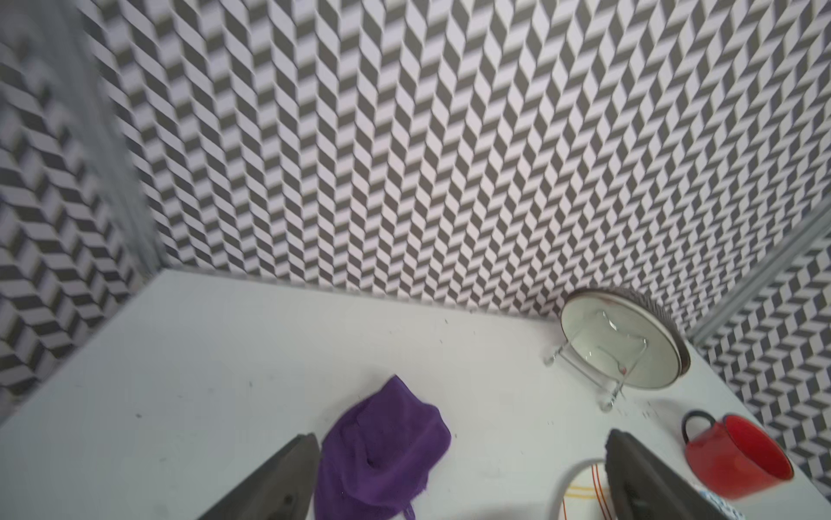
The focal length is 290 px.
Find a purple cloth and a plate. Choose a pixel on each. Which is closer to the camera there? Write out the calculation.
Purple cloth: pixel (388, 439), depth ≈ 35.9 cm
Plate: pixel (601, 345), depth ≈ 49.0 cm
Comparison: 35.9 < 49.0
Answer: purple cloth
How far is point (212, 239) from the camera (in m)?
0.469
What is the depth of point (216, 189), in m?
0.425
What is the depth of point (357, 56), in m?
0.353
